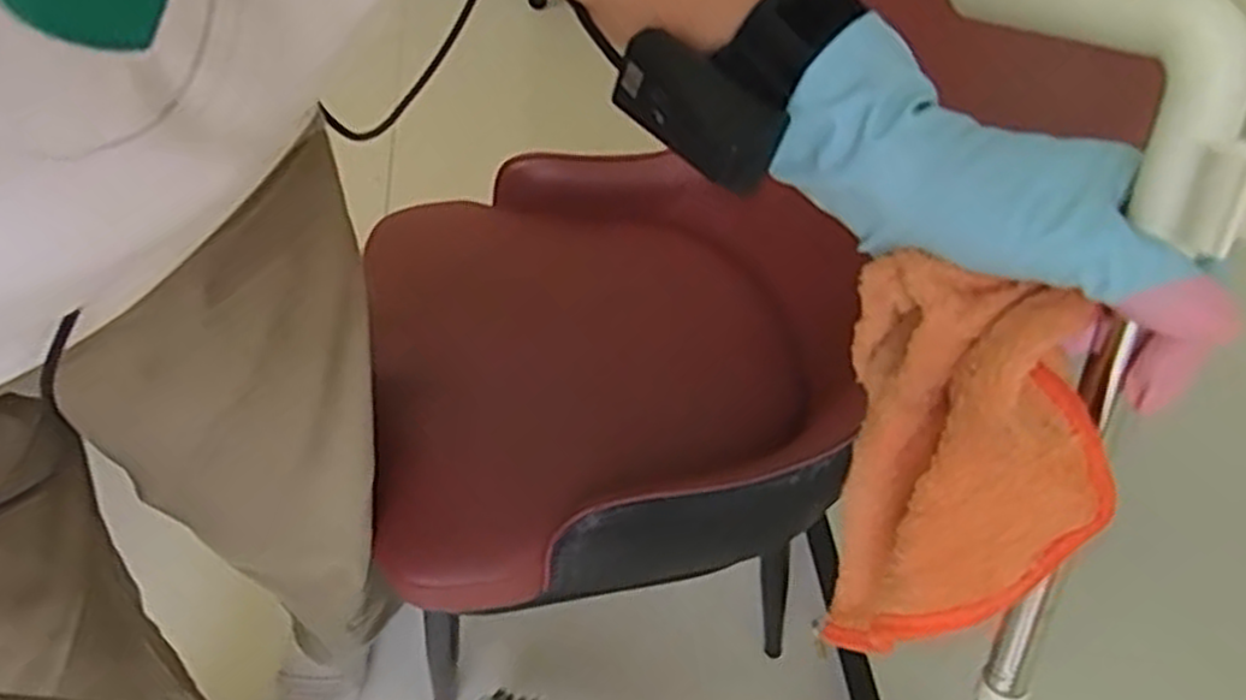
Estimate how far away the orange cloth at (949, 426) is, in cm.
34.9
